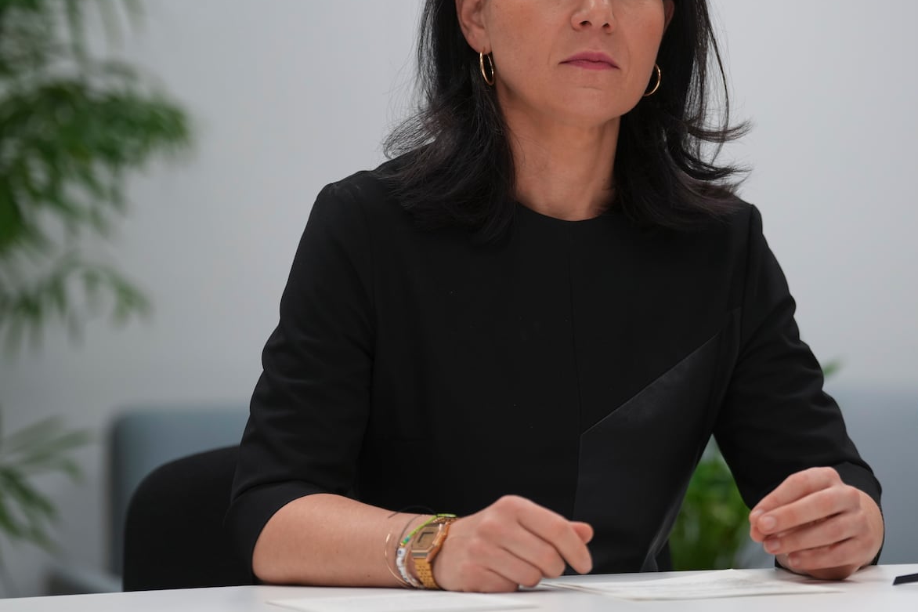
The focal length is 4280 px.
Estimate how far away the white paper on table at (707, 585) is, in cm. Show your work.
Opposite edges: (539, 587), (838, 591)
Actual span: about 22.1 cm
Span in pixels = sqrt((838 - 539)^2 + (591 - 587)^2) = 299 px
Depth = focal length * actual span / span in pixels = 4280 * 22.1 / 299 = 316.3 cm
